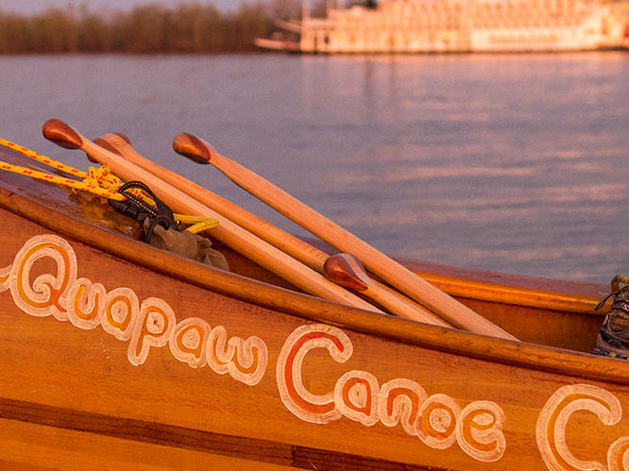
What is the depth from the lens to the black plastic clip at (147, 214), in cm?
260.4
